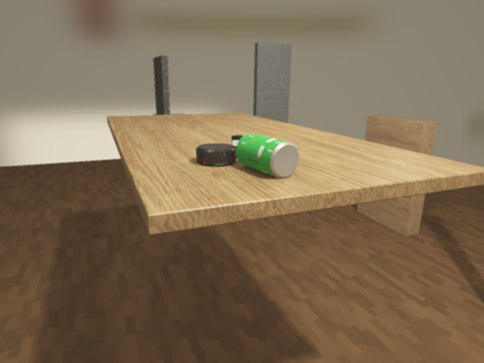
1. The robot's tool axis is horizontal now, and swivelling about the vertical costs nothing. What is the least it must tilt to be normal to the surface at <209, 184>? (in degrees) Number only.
90
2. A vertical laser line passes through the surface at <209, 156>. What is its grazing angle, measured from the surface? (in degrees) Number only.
0
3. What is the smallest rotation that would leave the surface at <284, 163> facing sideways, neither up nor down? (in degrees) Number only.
0
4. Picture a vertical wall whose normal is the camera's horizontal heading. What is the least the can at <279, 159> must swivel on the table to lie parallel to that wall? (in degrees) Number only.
57
